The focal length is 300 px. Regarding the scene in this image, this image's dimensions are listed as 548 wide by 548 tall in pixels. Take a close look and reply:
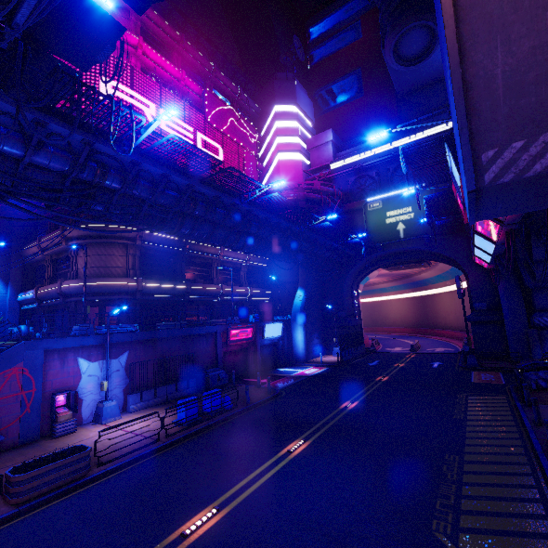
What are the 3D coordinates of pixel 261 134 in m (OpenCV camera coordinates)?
(-1.95, -21.46, 45.57)

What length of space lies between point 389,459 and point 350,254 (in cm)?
2841

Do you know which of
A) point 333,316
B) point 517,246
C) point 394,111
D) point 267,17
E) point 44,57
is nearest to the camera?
point 44,57

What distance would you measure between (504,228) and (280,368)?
23114 millimetres

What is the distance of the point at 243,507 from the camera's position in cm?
836

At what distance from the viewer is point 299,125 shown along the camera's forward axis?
4527 centimetres

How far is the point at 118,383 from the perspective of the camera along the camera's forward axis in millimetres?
17690

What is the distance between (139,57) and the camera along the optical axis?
1134 inches

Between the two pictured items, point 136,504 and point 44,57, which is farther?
point 44,57

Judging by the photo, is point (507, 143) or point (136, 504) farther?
point (136, 504)

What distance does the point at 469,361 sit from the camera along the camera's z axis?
25.0 metres

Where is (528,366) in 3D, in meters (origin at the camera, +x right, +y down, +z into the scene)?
(16.96, 6.17, 19.98)

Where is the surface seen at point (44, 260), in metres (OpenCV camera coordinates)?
(-22.52, -1.33, 28.94)

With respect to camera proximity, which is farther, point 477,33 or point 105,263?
point 105,263

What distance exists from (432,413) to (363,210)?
2588cm

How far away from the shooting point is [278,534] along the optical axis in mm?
7245

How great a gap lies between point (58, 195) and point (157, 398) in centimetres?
1334

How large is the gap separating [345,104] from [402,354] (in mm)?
40261

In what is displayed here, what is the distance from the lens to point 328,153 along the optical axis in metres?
42.3

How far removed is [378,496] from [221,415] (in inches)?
375

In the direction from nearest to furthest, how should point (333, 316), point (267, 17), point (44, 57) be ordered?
1. point (44, 57)
2. point (333, 316)
3. point (267, 17)

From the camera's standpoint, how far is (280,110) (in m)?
44.5

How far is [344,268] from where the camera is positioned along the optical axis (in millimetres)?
37592
